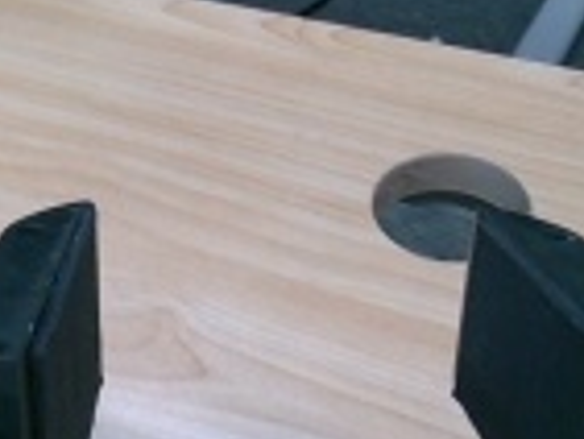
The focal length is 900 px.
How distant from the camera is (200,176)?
0.31 metres

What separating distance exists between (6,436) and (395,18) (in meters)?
1.46

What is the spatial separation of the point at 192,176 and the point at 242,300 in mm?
59

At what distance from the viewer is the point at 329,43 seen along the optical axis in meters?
0.36

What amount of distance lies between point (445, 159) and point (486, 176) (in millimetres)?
15

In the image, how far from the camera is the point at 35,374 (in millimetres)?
72

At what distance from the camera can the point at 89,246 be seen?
9.6 centimetres

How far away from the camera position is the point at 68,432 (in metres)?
0.08

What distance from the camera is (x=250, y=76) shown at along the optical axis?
1.145 ft

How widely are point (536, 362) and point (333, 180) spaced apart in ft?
0.72

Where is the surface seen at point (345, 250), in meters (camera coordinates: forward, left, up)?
(0.283, -0.016, -0.010)

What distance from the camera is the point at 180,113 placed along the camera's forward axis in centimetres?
33.4

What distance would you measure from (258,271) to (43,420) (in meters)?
0.20

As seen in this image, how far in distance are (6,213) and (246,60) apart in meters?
0.11

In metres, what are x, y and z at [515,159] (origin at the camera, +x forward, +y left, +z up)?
(0.310, -0.074, 0.020)

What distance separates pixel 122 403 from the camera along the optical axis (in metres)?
0.24

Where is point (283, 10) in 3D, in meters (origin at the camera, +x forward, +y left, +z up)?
(1.519, 0.018, 0.348)

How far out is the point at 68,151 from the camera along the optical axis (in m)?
0.32
